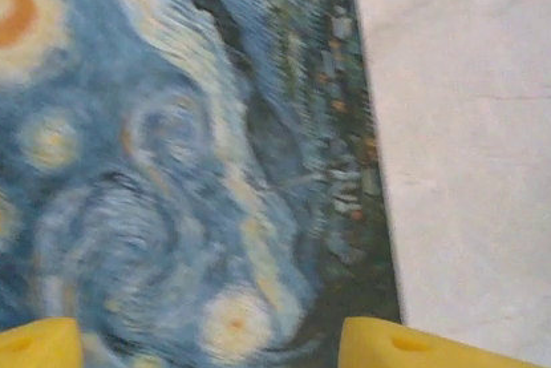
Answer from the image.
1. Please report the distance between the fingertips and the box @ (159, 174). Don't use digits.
Six centimetres
